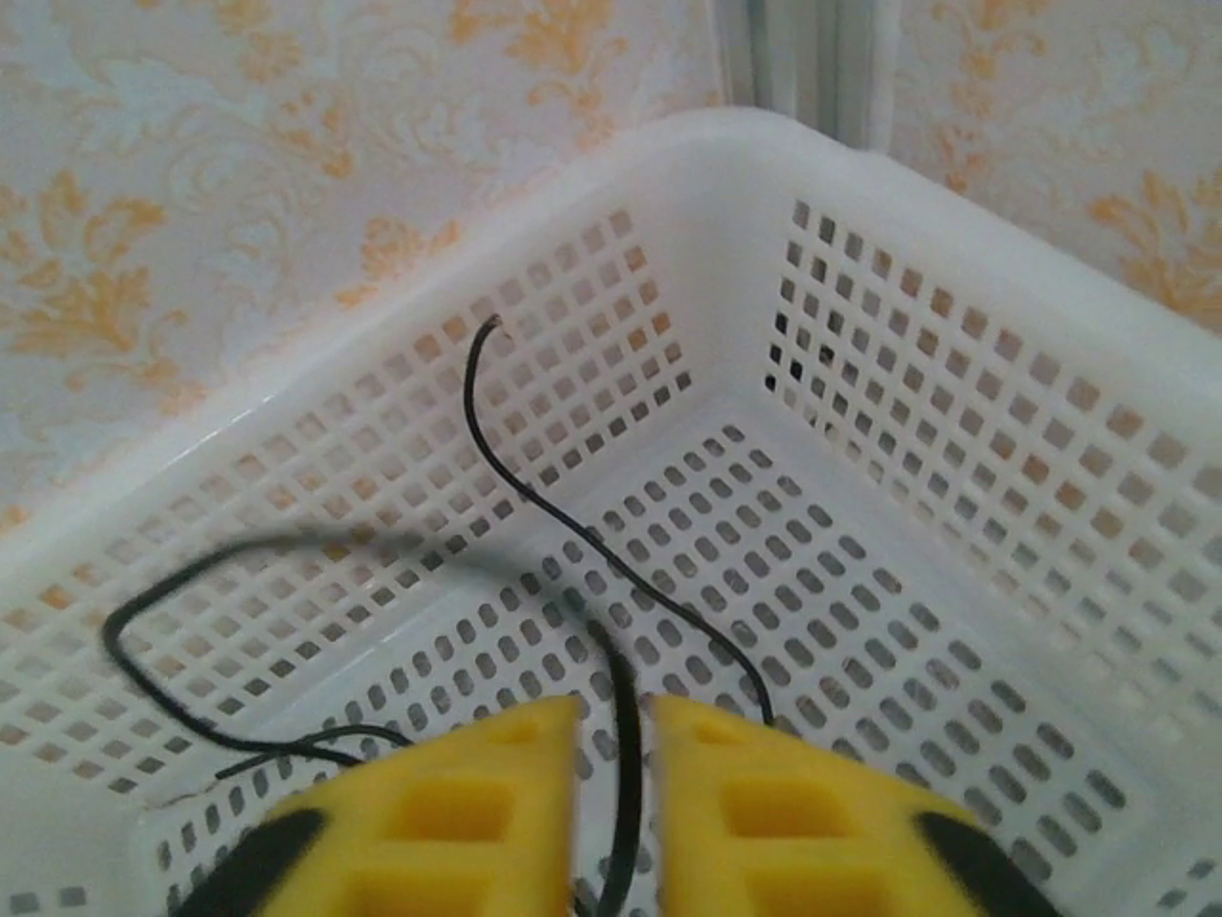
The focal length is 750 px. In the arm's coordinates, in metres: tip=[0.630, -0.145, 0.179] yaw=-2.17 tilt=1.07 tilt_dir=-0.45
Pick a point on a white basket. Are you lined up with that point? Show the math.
White basket: pixel (953, 327)
Spot straight below the gripper: (752, 855)
Offset right in the image ≈ 0.072 m
Offset up in the image ≈ 0.111 m
Image right, in the arm's axes = (cos(yaw), sin(yaw)) = (cos(-2.17), sin(-2.17)) = (-0.564, -0.826)
Image up, in the arm's axes = (-sin(yaw), cos(yaw)) = (0.826, -0.564)
Move = offset right × image right + offset up × image up = 0.072 × (-0.564, -0.826) + 0.111 × (0.826, -0.564) = (0.051, -0.122) m
Goal = tip + move = (0.630, -0.145) + (0.051, -0.122) = (0.681, -0.267) m
Length of the move = √(0.051² + (-0.122)²) = 0.132 m
Lined up (within 0.02 m)? 0.132 ≥ 0.02, so no
